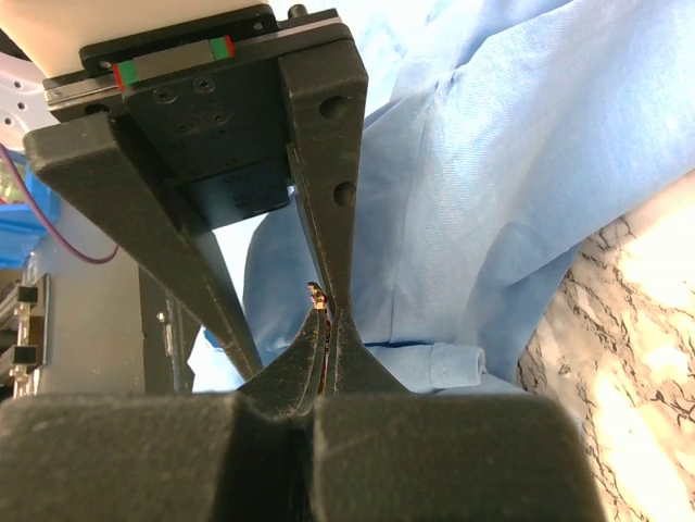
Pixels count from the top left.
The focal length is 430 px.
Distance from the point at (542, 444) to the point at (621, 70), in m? 0.205 metres
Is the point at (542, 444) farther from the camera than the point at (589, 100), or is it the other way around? The point at (589, 100)
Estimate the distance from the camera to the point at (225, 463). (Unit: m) 0.035 metres
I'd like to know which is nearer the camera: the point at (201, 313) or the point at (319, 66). The point at (319, 66)
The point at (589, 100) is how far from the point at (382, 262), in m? 0.113 metres
